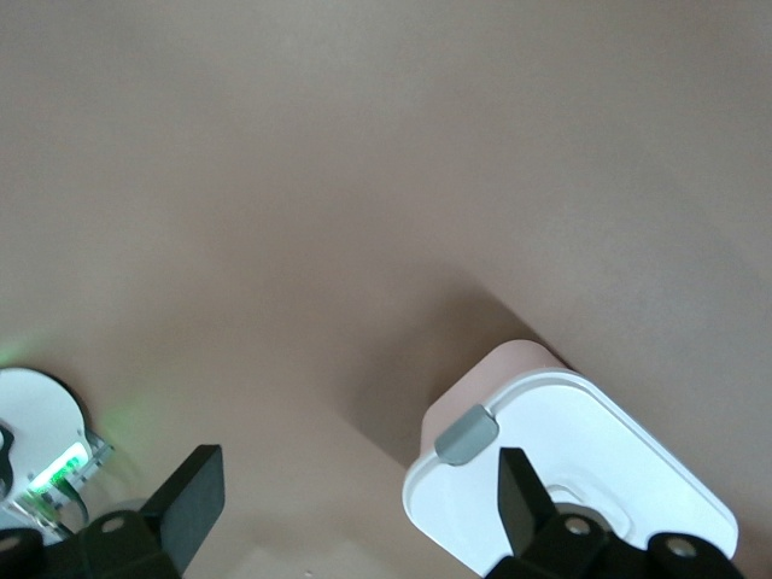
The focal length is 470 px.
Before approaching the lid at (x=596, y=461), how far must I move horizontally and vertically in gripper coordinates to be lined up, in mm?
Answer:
Right: 212 mm / down: 126 mm
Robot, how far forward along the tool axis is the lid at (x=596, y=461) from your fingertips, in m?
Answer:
0.281 m
